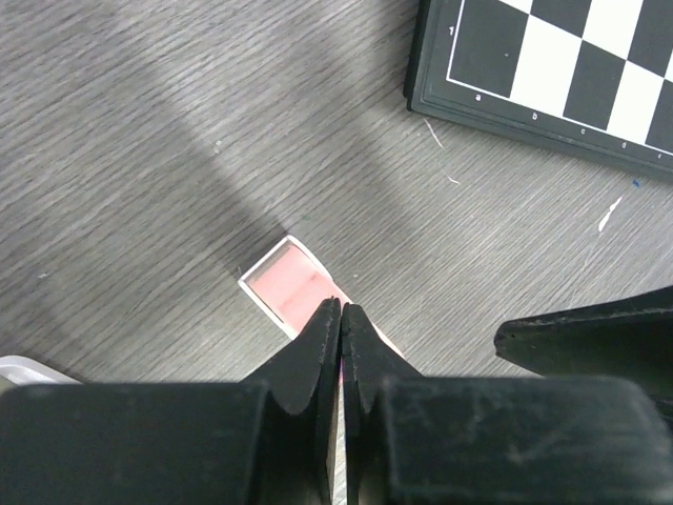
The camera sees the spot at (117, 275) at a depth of 16 centimeters.
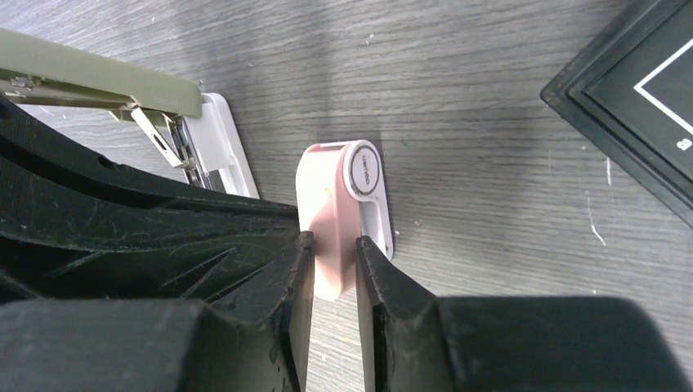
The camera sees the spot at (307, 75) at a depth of 17 centimeters.
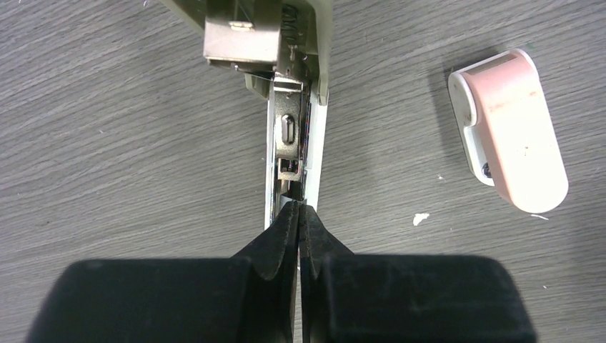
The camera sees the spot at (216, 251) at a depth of 20 centimeters.
